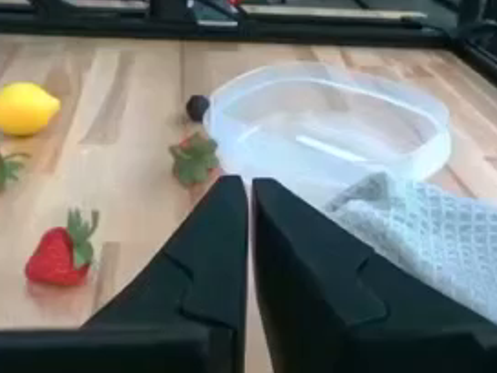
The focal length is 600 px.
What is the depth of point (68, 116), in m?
0.53
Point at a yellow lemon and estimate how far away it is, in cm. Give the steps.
Location: (19, 108)
Edges: (2, 130), (35, 85)
Size in pixels = √((35 − 2)² + (130 − 85)²) = 56 px
Actual size ≈ 4.5 cm
Distance from the camera = focal length × actual size ÷ size in pixels = 600 × 4.5 ÷ 56 = 48.2 cm
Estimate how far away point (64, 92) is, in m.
0.57
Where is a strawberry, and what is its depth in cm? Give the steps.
Location: (64, 255)
Edges: (40, 243), (92, 250)
Size in pixels = √((92 − 40)² + (250 − 243)²) = 52 px
Actual size ≈ 2.9 cm
Distance from the camera = focal length × actual size ÷ size in pixels = 600 × 2.9 ÷ 52 = 33.5 cm
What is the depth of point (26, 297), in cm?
32.1
